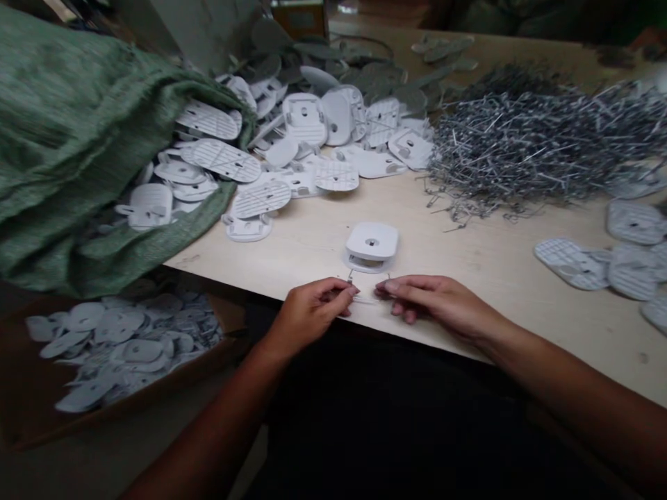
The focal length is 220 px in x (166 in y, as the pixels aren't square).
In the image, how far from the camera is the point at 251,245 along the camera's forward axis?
1.368 ft

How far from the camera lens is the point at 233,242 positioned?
42.0 centimetres

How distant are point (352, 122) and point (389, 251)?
0.393 metres

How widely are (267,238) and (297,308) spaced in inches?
8.28

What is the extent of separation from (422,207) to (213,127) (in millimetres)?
468

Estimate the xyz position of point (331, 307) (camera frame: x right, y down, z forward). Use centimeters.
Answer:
(-0.2, 9.8, 27.7)

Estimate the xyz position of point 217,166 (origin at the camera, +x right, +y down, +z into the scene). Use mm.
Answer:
(-227, -217, 443)

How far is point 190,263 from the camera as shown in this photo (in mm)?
408

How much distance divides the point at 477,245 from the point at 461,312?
21.7 centimetres

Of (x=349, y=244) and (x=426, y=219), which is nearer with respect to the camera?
(x=349, y=244)

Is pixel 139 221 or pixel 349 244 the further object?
pixel 139 221

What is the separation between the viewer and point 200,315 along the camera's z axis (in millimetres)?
814

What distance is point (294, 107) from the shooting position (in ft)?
1.516

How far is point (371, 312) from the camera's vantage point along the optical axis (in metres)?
0.355

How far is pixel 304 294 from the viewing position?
27.9 centimetres

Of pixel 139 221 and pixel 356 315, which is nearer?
pixel 356 315

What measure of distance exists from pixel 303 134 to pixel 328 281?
17.19 inches

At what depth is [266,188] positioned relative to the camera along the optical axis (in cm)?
43.7

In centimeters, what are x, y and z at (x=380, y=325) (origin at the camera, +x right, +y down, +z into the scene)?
(7.3, 15.5, 33.7)

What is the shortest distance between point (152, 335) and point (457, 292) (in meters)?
0.993

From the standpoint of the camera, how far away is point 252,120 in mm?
523
